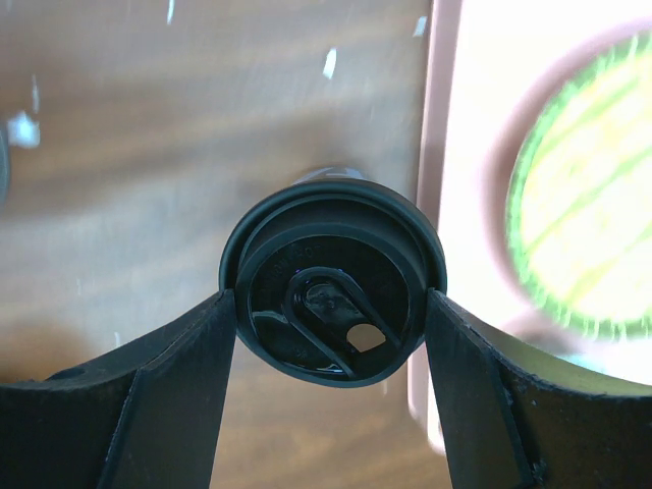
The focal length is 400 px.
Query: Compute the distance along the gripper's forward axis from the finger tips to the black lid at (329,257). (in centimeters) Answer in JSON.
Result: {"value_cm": 1.0}
